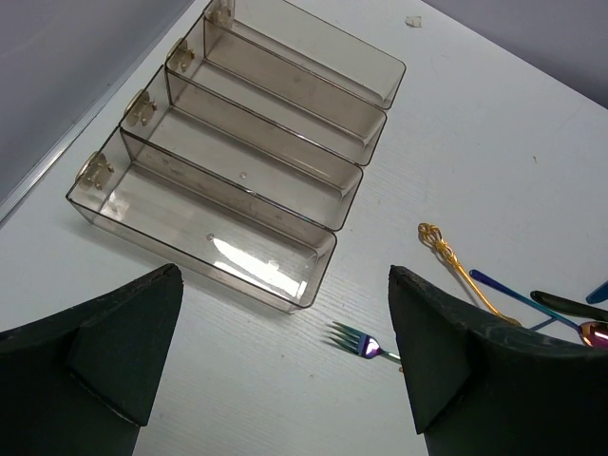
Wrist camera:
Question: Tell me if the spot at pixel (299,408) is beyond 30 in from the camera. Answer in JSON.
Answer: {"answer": false}

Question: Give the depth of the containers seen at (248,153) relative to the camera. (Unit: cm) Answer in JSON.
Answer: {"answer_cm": 42.4}

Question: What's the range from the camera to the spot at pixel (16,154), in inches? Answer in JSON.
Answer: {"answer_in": 14.9}

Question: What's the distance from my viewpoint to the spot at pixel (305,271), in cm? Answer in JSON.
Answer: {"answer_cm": 39.6}

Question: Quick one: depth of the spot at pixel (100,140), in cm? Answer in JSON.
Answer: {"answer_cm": 39.3}

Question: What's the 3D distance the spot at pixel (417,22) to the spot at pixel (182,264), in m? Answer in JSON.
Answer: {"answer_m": 0.487}

